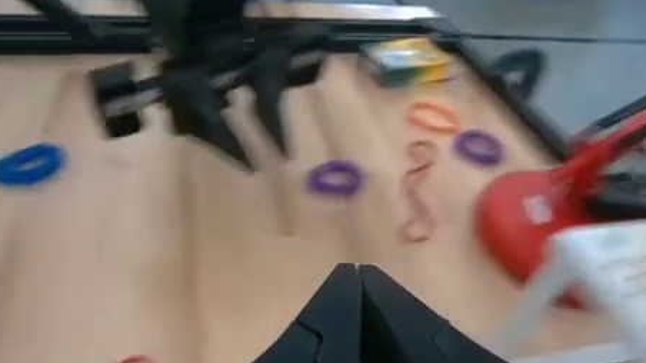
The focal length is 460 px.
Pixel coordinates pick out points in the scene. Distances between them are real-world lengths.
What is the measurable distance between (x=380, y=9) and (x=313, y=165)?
434 millimetres

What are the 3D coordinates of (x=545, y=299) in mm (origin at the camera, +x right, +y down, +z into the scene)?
(112, 60, 232)

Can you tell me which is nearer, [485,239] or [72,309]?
[72,309]

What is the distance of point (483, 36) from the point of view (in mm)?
2886

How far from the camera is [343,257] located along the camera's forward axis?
0.369 m

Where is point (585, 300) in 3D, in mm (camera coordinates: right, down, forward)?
(202, 92, 353)

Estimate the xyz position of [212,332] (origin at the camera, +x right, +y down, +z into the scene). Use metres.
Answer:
(-0.074, 0.101, 0.306)

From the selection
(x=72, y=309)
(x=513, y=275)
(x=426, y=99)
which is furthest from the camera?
(x=426, y=99)

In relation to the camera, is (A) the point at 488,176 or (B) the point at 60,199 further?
(A) the point at 488,176

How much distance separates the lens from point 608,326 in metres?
0.346

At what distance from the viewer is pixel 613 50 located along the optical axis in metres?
3.065

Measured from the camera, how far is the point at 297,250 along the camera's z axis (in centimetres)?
36.9

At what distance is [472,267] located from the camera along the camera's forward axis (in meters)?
0.377

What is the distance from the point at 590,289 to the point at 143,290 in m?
0.276

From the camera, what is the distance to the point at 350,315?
3.01 inches

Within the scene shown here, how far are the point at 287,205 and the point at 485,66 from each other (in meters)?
0.378

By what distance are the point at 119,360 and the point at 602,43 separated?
364.9 cm

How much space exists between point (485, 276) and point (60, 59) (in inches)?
20.96

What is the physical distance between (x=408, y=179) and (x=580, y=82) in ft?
8.738

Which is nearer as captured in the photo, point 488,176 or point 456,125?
point 488,176

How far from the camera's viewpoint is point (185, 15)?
12.17 inches

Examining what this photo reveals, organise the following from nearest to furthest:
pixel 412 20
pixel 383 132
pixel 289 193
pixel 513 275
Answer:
pixel 513 275 → pixel 289 193 → pixel 383 132 → pixel 412 20

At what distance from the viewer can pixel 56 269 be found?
33.0 centimetres
